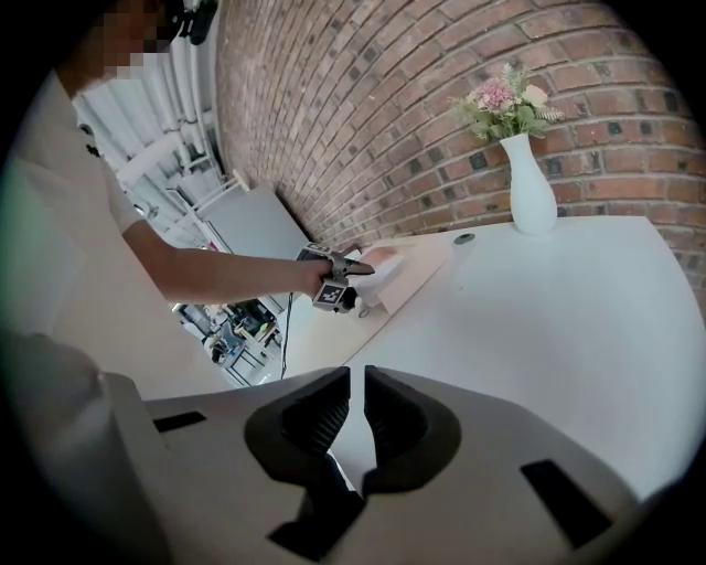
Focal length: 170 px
1. the depth at the spot at (350, 134)? No need to be exact.
The spot at (350, 134) lies at roughly 50 cm from the camera.
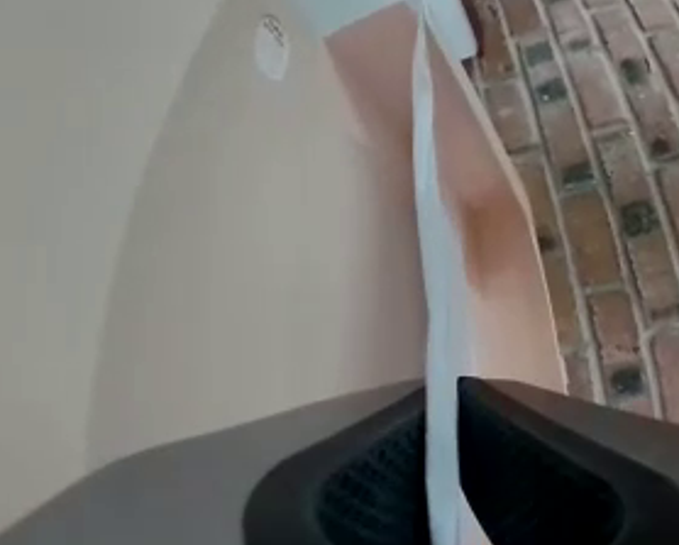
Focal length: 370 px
2. the depth at the spot at (382, 113)? No need to be exact.
The spot at (382, 113) lies at roughly 19 cm from the camera.
